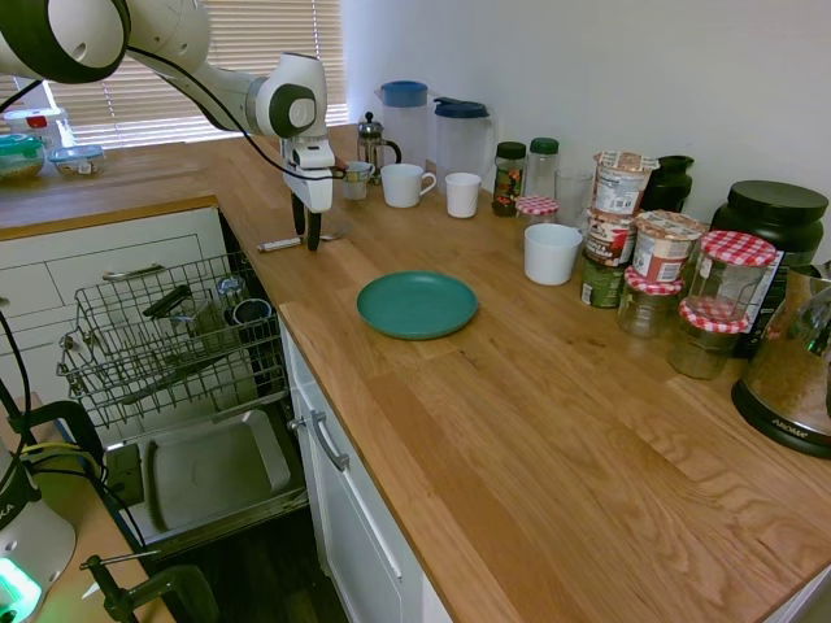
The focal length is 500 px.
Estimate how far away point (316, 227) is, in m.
0.98
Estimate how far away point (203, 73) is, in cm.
77.8
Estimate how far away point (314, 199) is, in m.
0.91
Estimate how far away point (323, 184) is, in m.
0.90
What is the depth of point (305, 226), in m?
1.07
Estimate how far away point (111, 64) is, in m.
0.47
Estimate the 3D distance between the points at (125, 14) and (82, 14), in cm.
5.5
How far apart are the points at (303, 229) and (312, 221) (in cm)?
11.3
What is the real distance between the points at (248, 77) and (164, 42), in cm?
24.1
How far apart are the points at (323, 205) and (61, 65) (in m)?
0.50
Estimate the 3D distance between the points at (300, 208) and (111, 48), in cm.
58.6
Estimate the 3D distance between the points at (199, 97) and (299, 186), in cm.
22.9
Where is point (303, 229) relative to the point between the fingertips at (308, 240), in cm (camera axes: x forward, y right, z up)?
2.5, -1.6, 2.8
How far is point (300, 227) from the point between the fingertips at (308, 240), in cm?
4.3
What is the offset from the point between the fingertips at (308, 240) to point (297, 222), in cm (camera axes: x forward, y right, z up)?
1.3, -2.5, 4.0
